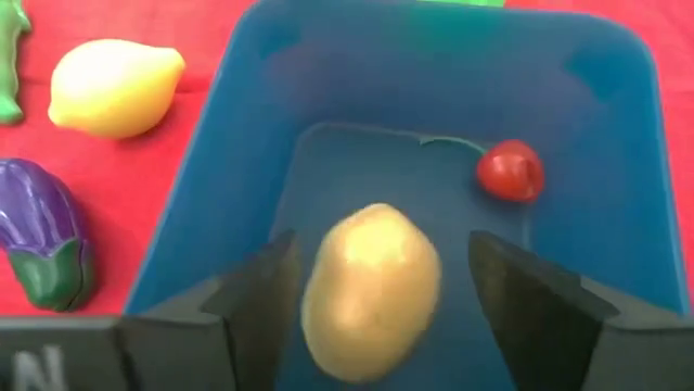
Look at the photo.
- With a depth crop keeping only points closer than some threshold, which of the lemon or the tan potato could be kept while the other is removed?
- The tan potato
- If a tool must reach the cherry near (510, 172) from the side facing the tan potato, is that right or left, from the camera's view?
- Left
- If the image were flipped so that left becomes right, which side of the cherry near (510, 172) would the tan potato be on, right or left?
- Right
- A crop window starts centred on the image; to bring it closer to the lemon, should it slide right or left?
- Left
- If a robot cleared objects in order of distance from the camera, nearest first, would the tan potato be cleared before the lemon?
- Yes
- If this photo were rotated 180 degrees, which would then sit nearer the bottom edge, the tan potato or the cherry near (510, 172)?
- The cherry
